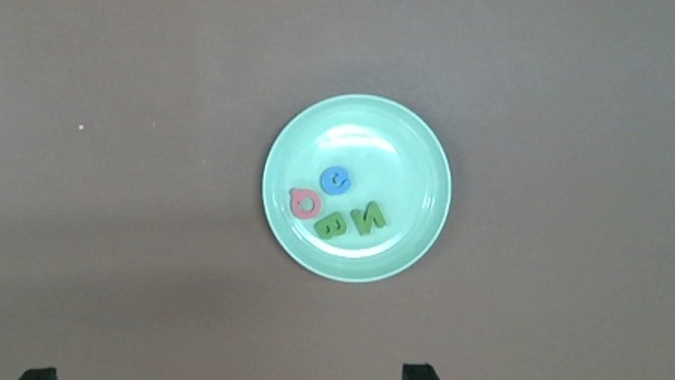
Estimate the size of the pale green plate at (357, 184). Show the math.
True size ≈ 19.8 cm
Edge pixels: (262, 188), (451, 188)
Size in pixels = 451 - 262 = 189 px
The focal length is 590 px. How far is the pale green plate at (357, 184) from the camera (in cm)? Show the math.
Distance = focal length · true size / size in pixels = 590 · 19.8 / 189 = 61.8 cm
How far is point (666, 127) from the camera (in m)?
0.619
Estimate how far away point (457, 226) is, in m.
0.634
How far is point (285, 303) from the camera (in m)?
0.647
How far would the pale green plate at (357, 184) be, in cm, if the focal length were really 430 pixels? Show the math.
Distance = focal length · true size / size in pixels = 430 · 19.8 / 189 = 45.0 cm
